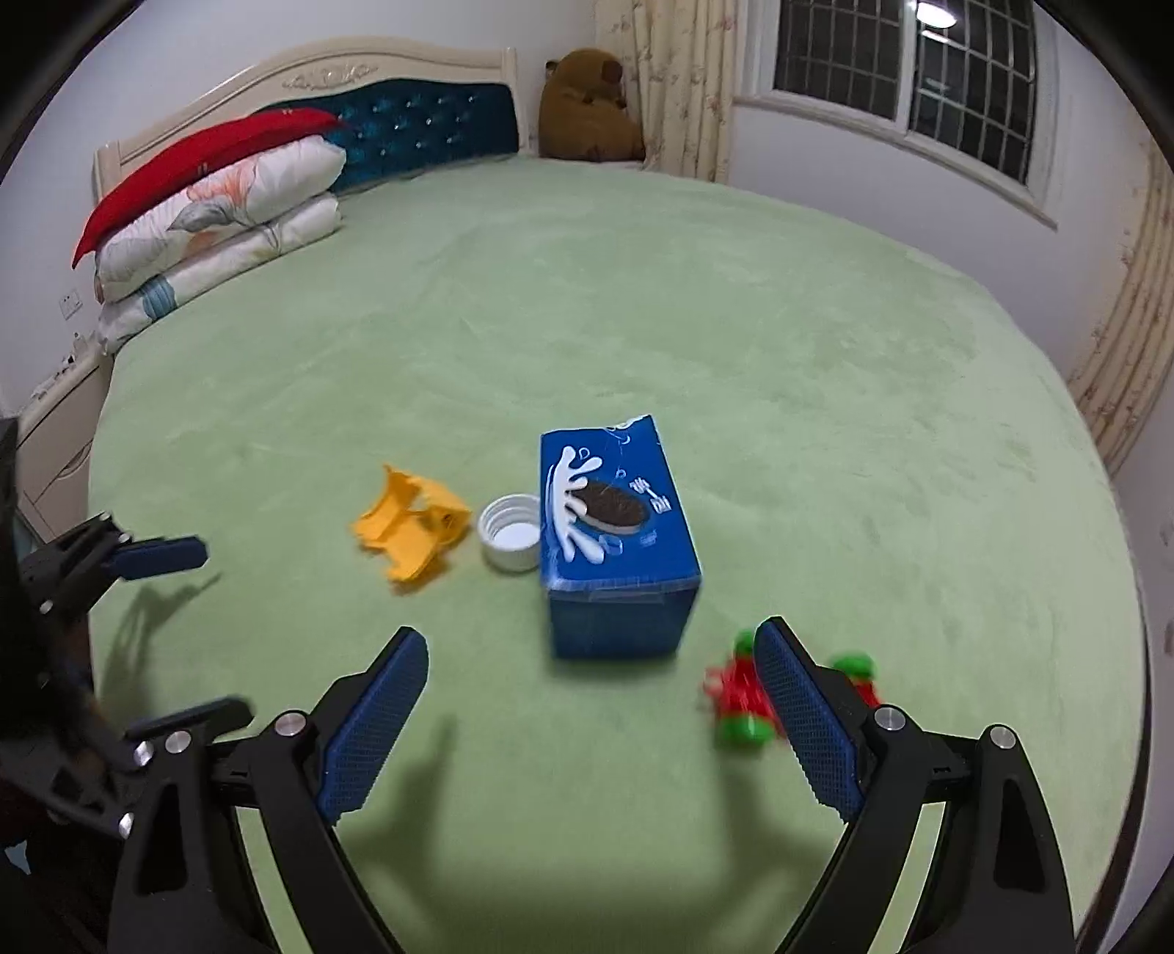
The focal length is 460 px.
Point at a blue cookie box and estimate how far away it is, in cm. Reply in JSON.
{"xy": [621, 597], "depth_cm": 13.5}
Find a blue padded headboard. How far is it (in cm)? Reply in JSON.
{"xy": [475, 127], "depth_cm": 133.8}
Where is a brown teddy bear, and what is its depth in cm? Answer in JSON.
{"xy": [585, 120], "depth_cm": 150.2}
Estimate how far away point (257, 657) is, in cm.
15.9
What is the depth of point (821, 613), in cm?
18.3
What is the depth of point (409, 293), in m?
0.448
